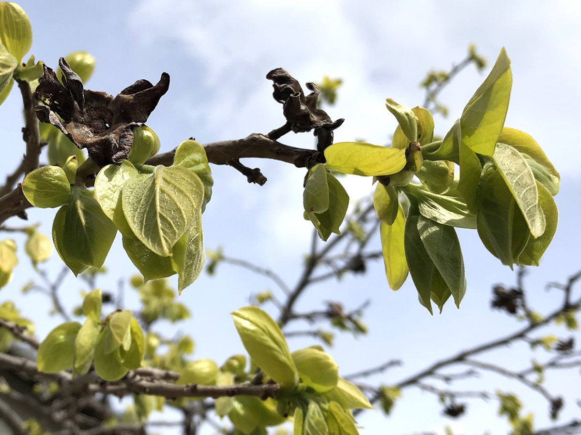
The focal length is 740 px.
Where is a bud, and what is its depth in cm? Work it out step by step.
Position in the image: (143, 145)
Opposite edges: (136, 164), (148, 127)
Size in pixels = √((148 − 136)² + (164 − 127)²) = 39 px
Physical size ≈ 1.3 cm
Depth = focal length × physical size / size in pixels = 740 × 1.3 / 39 = 24.7 cm
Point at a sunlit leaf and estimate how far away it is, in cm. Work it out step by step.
Position in the image: (488, 109)
Opposite edges: (474, 152), (503, 47)
Size in pixels = √((503 − 474)² + (152 − 47)²) = 109 px
Physical size ≈ 3.3 cm
Depth = focal length × physical size / size in pixels = 740 × 3.3 / 109 = 22.4 cm
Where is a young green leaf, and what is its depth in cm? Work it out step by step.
Position in the image: (418, 257)
Opposite edges: (410, 200), (430, 313)
Size in pixels = √((430 − 410)² + (313 − 200)²) = 115 px
Physical size ≈ 3.8 cm
Depth = focal length × physical size / size in pixels = 740 × 3.8 / 115 = 24.5 cm
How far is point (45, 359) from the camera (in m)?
0.359
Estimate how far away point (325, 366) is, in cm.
32.5
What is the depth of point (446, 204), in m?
0.259
